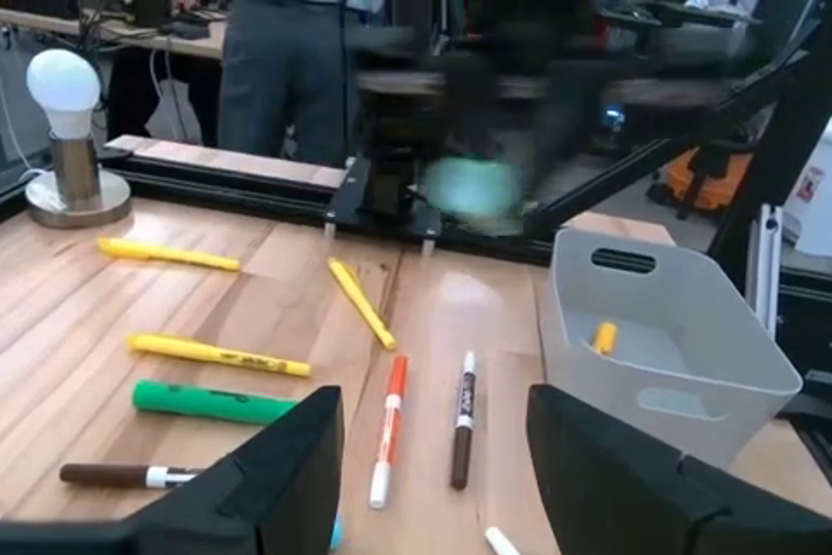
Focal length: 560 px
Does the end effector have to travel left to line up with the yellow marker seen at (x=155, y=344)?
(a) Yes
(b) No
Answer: a
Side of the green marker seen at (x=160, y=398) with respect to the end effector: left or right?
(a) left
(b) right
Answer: a
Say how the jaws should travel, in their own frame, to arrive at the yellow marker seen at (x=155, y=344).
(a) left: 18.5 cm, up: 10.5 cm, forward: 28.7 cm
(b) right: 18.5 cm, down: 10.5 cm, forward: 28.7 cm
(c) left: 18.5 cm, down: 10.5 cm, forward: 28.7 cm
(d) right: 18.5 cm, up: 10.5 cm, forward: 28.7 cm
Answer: c
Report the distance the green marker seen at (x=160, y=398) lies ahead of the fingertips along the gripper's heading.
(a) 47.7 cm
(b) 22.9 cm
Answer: b
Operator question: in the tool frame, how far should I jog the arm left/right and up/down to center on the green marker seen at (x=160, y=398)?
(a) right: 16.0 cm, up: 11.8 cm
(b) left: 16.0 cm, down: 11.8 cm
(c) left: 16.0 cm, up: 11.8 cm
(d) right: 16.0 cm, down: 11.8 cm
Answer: b
